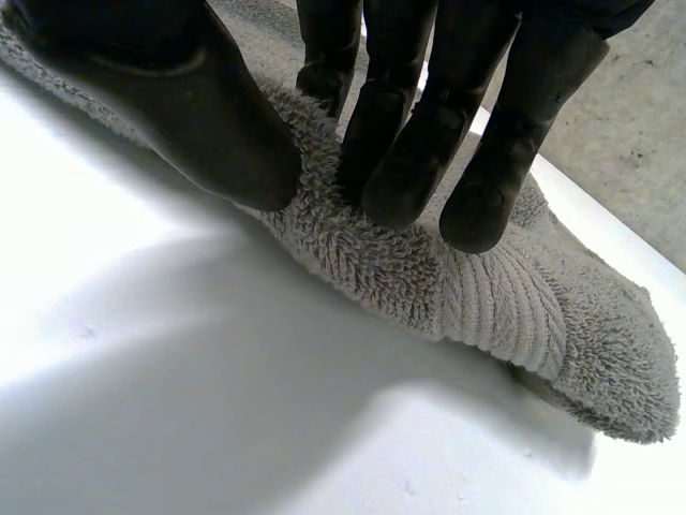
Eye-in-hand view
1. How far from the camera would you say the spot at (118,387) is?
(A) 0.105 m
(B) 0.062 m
A
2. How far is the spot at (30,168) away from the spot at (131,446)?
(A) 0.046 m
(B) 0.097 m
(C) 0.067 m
B
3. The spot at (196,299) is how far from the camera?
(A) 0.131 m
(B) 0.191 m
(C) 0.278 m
A
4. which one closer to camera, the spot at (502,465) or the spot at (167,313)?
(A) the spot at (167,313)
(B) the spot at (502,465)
A
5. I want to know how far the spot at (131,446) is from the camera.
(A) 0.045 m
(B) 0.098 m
B
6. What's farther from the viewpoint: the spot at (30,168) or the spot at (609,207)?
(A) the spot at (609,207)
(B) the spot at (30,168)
A
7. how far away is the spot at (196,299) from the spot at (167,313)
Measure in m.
0.010 m
